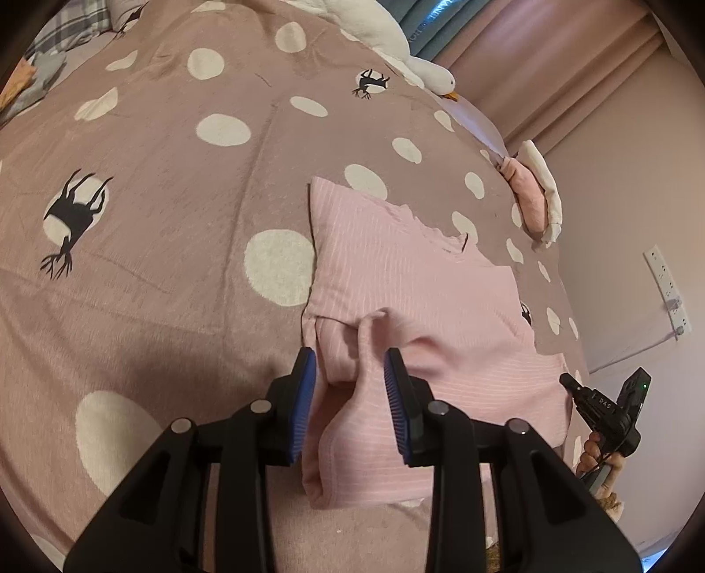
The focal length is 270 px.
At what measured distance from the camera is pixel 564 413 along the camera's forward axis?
262 mm

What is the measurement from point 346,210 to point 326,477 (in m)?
0.237

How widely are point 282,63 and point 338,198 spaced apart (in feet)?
1.089

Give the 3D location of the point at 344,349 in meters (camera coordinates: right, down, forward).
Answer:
(-0.006, 0.042, 0.182)

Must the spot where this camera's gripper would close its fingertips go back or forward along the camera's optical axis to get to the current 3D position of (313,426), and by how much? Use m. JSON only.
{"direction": "forward", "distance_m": 0.021}

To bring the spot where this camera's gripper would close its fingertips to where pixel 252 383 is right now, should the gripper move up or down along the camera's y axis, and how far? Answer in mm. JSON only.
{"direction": "down", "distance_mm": 23}

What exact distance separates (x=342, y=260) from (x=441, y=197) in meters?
0.294

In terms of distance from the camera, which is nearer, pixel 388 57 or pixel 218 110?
pixel 218 110

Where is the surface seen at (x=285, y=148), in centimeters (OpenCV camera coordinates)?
(-8.0, -16.4, 28.1)

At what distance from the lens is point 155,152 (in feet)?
0.600

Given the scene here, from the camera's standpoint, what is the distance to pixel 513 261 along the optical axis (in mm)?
494

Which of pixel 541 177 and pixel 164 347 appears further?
pixel 541 177

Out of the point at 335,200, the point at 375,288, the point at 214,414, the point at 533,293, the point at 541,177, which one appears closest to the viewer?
the point at 214,414

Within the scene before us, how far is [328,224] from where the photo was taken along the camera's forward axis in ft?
0.808

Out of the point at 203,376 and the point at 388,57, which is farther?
the point at 388,57

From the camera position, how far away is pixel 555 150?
1153 millimetres

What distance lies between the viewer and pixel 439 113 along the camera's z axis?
0.520 metres

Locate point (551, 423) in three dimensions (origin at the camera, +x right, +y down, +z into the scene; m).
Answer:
(0.252, 0.172, 0.243)

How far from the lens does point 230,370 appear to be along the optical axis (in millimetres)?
145

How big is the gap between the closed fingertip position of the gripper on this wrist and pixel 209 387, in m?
0.086

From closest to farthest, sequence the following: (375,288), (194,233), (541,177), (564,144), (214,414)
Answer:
(214,414), (194,233), (375,288), (541,177), (564,144)

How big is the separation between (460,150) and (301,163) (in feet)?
1.432

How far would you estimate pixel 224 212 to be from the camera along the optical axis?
0.651 feet

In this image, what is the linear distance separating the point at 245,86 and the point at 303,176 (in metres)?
0.218

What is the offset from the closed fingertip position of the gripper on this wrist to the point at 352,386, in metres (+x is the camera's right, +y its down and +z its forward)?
(0.000, 0.031, 0.042)

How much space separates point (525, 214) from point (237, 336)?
75.6 cm

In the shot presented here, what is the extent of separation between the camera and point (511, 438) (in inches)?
2.33
